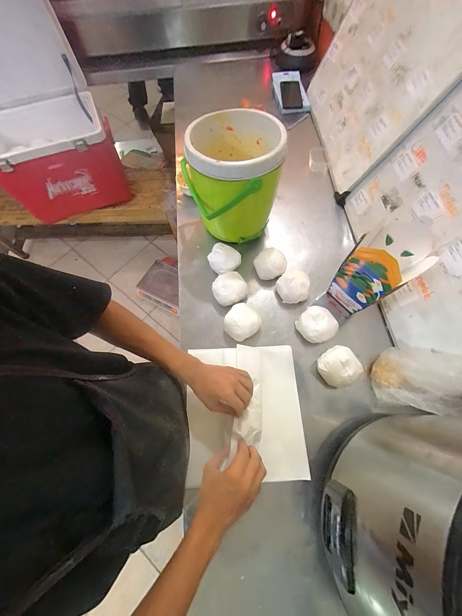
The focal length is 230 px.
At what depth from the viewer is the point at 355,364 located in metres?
0.505

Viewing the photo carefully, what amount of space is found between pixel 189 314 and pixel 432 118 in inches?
28.04

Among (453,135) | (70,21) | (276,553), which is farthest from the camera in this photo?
(70,21)

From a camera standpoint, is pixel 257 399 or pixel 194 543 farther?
pixel 257 399

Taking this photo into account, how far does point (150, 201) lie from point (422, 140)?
1.186 meters

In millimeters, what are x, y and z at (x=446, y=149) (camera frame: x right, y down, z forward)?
(454, -334, 490)

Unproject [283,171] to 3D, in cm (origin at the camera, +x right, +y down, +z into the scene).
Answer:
(18.8, -48.3, 82.6)

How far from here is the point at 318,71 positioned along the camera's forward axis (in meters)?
0.882

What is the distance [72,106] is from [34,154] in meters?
0.239

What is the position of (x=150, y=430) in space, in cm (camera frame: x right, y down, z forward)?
(-10.9, 16.7, 31.7)

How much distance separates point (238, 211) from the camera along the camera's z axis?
587 mm

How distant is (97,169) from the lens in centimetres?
108.6

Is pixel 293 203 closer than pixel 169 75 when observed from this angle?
Yes

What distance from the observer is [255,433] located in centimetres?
46.3

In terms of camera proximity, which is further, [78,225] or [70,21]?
[78,225]

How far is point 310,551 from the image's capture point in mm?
414

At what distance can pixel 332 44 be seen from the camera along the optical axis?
80.9 cm

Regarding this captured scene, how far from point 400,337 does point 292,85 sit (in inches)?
43.12

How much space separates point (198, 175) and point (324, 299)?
45.2 cm

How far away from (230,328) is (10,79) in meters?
1.154

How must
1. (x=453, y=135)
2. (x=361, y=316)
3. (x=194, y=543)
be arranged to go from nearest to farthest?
(x=194, y=543) < (x=453, y=135) < (x=361, y=316)

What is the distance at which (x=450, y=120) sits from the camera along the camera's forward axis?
0.477 metres

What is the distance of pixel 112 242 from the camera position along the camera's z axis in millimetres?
1619
